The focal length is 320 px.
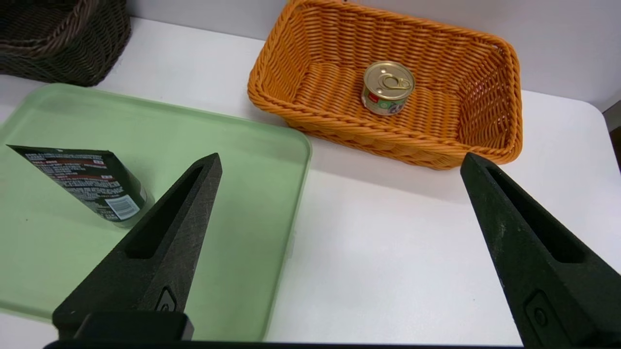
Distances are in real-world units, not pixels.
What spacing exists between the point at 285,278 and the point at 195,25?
42.4cm

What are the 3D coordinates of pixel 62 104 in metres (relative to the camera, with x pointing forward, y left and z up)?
(0.416, 0.335, 0.096)

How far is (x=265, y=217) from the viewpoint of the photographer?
358 millimetres

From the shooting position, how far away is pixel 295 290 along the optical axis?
32.4cm

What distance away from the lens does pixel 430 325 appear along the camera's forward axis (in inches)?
12.36

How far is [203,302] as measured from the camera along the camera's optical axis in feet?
1.024

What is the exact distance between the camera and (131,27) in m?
0.488

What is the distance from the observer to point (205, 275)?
32.4 cm

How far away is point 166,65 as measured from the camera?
0.467 metres

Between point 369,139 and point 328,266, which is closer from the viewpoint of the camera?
point 328,266

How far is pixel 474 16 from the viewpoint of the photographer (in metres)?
0.402

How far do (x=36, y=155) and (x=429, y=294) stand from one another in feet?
1.241

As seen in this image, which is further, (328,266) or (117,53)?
(117,53)

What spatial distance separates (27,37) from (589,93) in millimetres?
831

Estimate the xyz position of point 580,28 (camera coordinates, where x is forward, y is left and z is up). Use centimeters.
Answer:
(38.9, -33.3, 18.4)

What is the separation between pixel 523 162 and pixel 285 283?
345mm
